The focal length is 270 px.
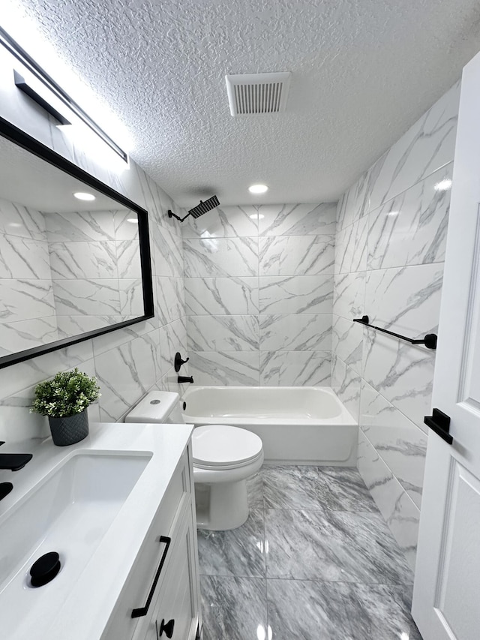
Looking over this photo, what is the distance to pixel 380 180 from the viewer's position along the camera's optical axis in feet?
5.51

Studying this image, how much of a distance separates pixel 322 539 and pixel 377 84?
2.24 meters

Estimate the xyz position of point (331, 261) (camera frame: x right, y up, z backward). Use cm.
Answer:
(87, 56, -263)

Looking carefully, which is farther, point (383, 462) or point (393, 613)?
point (383, 462)

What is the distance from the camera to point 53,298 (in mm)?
1002

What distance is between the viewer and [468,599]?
0.83 m

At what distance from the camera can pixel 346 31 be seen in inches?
32.6

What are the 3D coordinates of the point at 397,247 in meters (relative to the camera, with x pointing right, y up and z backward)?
(0.85, 0.39, -1.49)

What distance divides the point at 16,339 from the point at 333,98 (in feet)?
4.80

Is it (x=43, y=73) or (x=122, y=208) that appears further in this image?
(x=122, y=208)

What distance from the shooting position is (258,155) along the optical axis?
1.60m

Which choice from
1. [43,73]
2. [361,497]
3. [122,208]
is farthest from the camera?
[361,497]

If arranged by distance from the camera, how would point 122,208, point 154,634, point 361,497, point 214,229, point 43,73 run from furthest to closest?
point 214,229, point 361,497, point 122,208, point 43,73, point 154,634

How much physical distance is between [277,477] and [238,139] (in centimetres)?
228

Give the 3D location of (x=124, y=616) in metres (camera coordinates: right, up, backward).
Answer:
(-0.23, -0.58, -0.54)

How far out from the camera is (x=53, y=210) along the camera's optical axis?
1.01 m

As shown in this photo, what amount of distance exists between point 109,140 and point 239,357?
2.05 metres

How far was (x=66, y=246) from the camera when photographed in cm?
107

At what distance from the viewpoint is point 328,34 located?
835 mm

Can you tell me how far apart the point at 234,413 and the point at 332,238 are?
6.52 feet

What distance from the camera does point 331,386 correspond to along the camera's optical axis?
2754mm

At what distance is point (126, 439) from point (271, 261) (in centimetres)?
206

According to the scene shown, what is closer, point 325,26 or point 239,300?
point 325,26
